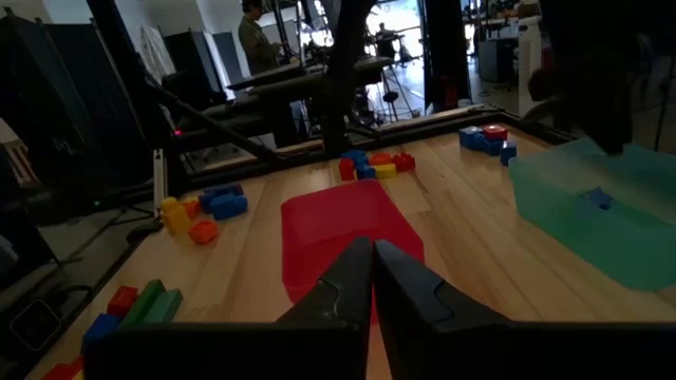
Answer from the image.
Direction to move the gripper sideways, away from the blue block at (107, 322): right.
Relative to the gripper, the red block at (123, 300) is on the left.
